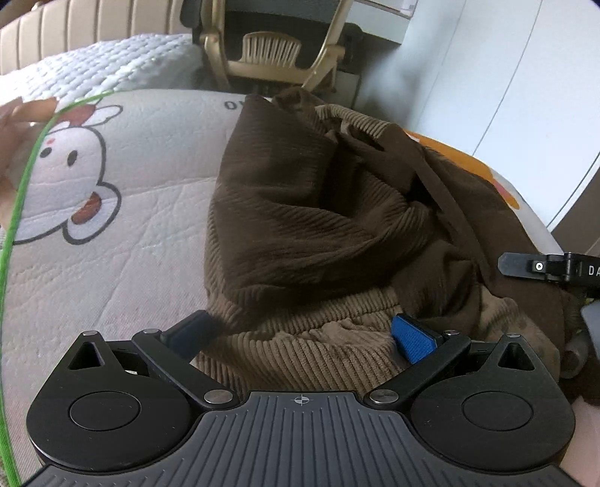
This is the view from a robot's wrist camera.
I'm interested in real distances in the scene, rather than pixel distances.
Tell me how far it is between pixel <495, 351> and pixel <358, 333>.
~2.7 inches
Is pixel <358, 333> more remote from the camera than pixel <530, 145>? (Y/N)
N
Depth of pixel <304, 362> from the viewer?
~4.4 inches
